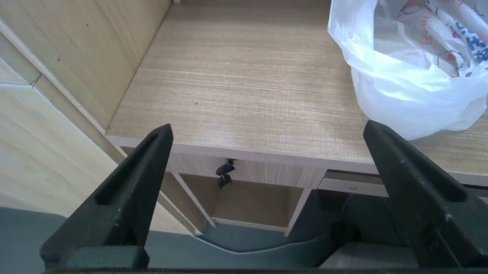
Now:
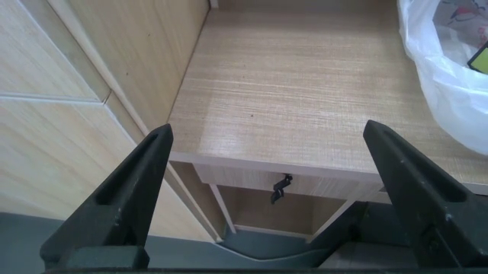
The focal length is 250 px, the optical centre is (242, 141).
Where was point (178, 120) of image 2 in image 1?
[127, 108]
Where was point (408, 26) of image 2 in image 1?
[337, 16]
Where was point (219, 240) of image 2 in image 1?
[198, 233]
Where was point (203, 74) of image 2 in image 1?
[156, 65]
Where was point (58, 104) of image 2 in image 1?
out of view
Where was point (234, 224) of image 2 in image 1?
[211, 217]
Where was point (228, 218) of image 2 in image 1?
[203, 211]
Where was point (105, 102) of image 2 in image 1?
[34, 85]
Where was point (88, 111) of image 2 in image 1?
[21, 94]
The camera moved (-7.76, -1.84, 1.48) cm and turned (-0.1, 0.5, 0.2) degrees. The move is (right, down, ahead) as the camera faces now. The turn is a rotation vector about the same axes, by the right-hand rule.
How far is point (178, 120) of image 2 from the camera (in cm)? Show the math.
Same point in image 1: (127, 108)
Lens distortion: small
Corrected for the turn = (127, 108) rotated by (0.1, -0.5, -0.2) degrees = (124, 108)
Shift in x = 124 − 178 = -54 px
Pixels from centre = 124 − 242 = -118 px
Depth = (focal length × move right − pixels from centre × move ahead) / shift = (250 × (-7.76) − (-118) × 1.48) / (-54) = (-1940 − (-174.64)) / (-54) = -1765.36 / (-54) = 32.7 cm
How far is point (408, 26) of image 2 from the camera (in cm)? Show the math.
Same point in image 1: (337, 16)
Lens distortion: small
Corrected for the turn = (337, 16) rotated by (0.1, -0.5, -0.2) degrees = (334, 16)
Shift in x = 334 − 408 = -74 px
Pixels from centre = 334 − 242 = 92 px
Depth = (focal length × move right − pixels from centre × move ahead) / shift = (250 × (-7.76) − 92 × 1.48) / (-74) = (-1940 − 136.16) / (-74) = -2076.16 / (-74) = 28.1 cm
